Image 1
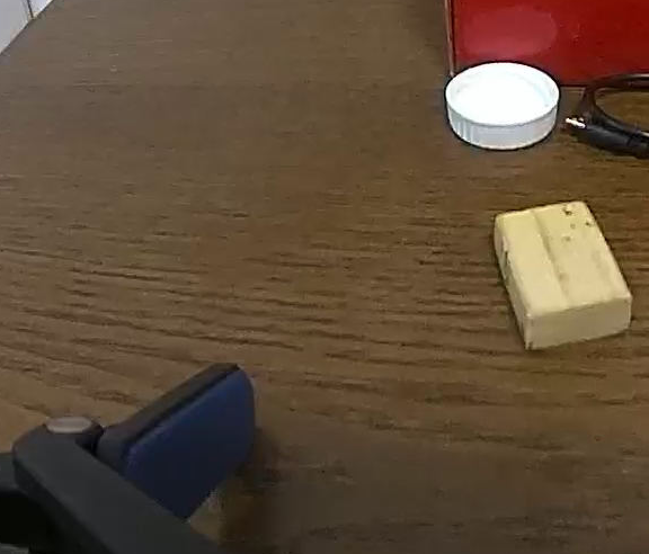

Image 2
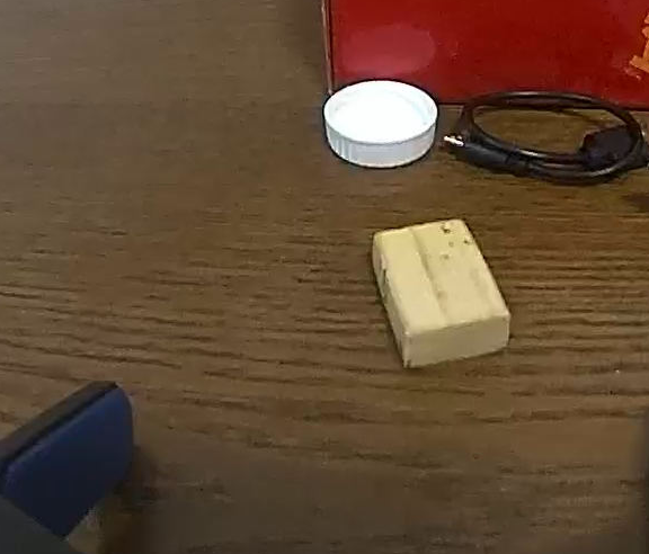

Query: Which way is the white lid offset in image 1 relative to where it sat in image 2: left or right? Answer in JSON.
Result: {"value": "right"}
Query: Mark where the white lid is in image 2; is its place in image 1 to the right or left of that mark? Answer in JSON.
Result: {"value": "right"}
